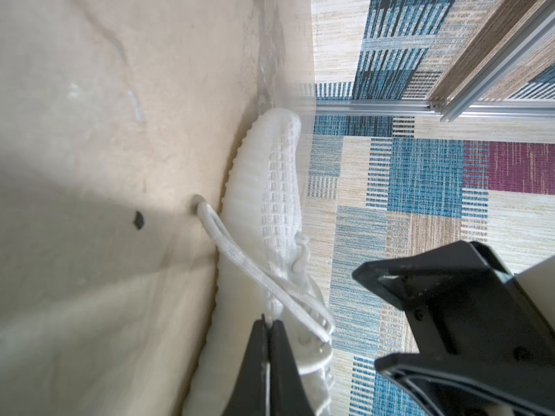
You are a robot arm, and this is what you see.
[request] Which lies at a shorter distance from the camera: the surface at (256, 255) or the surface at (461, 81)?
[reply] surface at (256, 255)
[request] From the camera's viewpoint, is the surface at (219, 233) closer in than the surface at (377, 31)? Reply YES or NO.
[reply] YES
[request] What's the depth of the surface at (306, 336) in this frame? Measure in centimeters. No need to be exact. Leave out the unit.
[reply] 12
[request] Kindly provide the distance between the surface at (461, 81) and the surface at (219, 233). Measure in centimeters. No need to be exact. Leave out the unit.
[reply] 78
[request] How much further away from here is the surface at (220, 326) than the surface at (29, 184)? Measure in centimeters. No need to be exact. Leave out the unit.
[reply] 8
